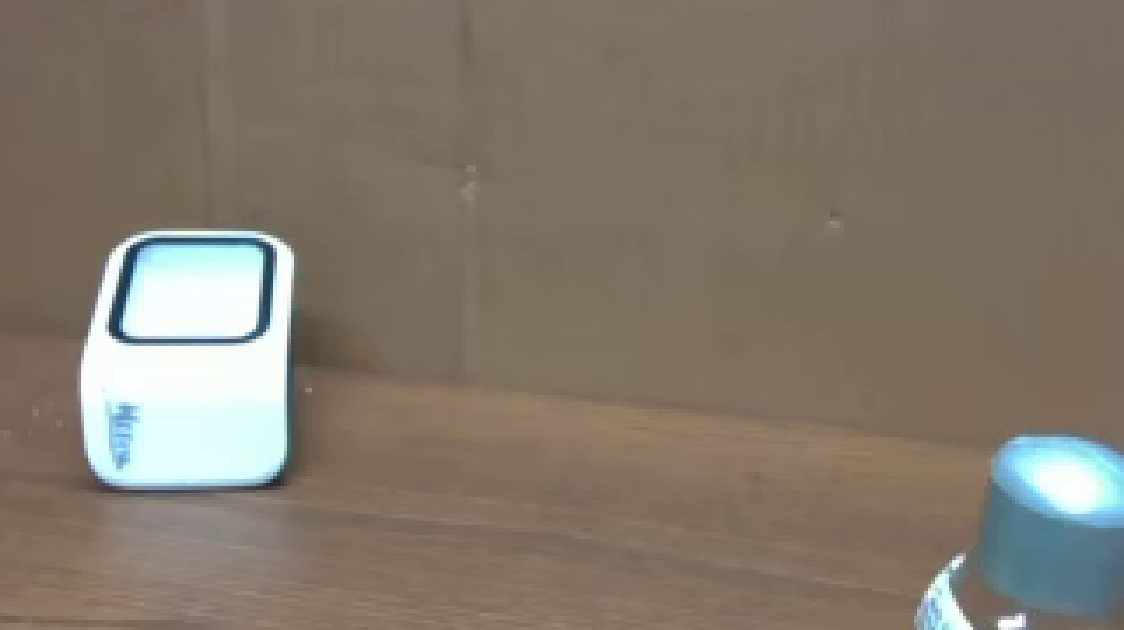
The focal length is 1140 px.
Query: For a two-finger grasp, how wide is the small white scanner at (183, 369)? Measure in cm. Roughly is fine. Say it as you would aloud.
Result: nine centimetres
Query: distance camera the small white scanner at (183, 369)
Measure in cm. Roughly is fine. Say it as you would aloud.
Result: fifty centimetres
